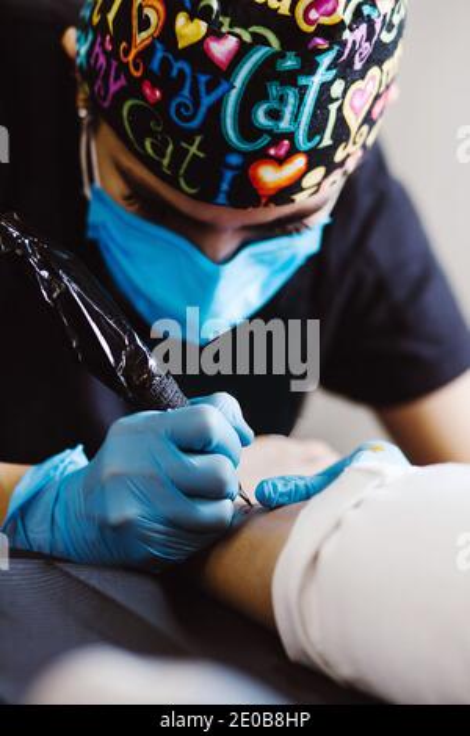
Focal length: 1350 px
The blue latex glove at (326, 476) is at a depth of 0.857 metres.
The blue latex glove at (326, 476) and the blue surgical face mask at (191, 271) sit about 0.172 metres from each other.
